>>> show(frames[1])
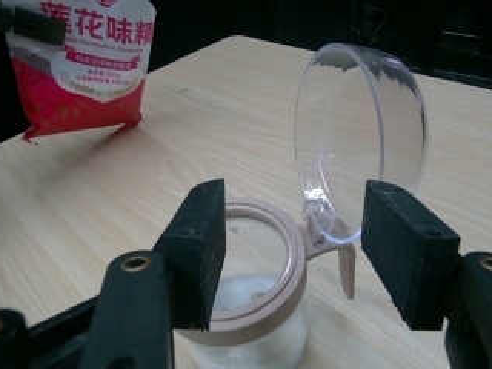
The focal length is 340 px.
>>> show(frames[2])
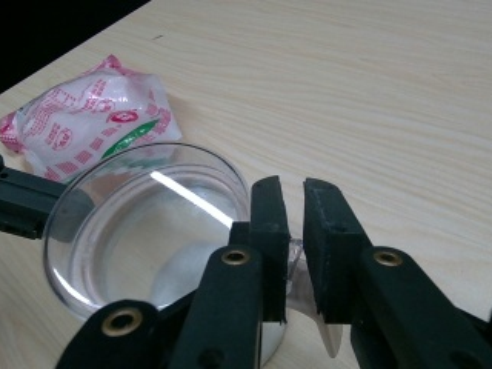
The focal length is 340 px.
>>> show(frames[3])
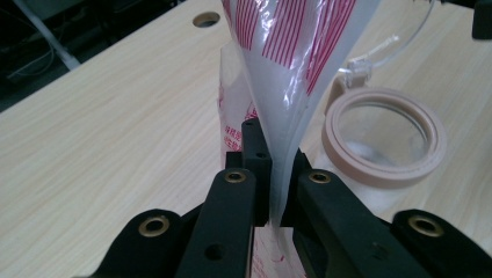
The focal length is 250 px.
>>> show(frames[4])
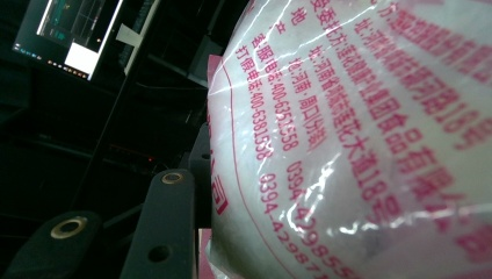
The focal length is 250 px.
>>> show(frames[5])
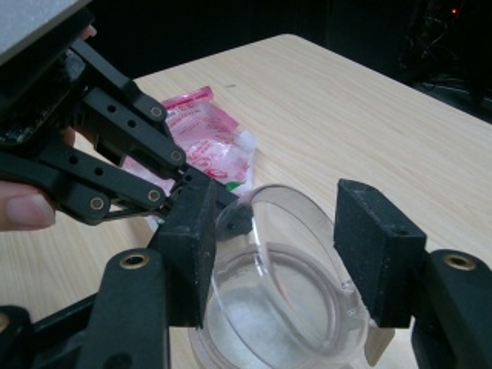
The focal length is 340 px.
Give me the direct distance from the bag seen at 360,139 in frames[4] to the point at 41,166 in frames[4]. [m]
I get 1.964 m.
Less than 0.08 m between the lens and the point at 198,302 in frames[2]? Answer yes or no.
yes
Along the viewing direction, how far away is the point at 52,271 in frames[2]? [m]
Close to 0.109 m.
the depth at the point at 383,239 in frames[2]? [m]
The camera is 0.212 m from the point at 383,239 in frames[2].
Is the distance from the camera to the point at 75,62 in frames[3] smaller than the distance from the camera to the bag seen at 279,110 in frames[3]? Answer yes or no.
no
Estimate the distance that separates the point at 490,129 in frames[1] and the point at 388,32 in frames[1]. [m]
About 1.695 m apart.
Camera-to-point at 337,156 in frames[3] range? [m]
Depth: 0.173 m.
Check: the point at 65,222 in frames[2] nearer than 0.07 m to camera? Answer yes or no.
no
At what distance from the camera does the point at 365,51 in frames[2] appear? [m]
Roughly 0.343 m from the viewpoint.
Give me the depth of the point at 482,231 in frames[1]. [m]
Approximately 0.262 m.
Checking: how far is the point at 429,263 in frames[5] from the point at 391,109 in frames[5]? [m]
Straight line: 0.444 m.
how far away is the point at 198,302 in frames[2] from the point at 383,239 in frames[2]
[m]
About 0.183 m, straight-line.
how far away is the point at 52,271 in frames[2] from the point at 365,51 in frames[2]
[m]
Straight line: 0.343 m.
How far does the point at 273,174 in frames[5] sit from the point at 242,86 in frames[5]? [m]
The distance is about 0.198 m.
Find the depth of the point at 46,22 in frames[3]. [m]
Around 1.391 m.
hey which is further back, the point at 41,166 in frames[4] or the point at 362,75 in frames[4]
The farther one is the point at 41,166 in frames[4].
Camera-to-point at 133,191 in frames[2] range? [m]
0.145 m.
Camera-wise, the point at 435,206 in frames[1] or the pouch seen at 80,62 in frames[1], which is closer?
It looks like the point at 435,206 in frames[1] is nearer.
